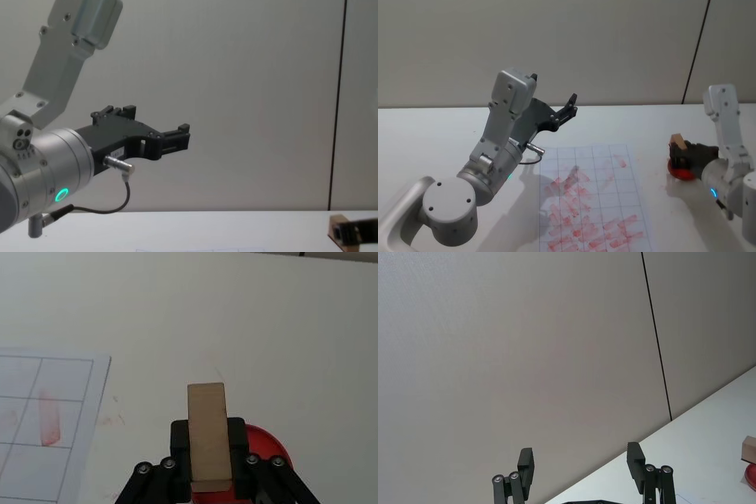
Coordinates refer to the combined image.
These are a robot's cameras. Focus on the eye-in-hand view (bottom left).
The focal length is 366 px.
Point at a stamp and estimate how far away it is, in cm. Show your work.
Location: (208, 435)
Opposite edges: (206, 384), (212, 492)
Size in pixels = sqrt((212 - 206)^2 + (492 - 384)^2) = 108 px
Real size: about 4.6 cm
Distance from the camera = focal length * real size / size in pixels = 366 * 4.6 / 108 = 15.6 cm
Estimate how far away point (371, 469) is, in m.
0.263
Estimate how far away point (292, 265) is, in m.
0.363
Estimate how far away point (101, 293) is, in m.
0.336
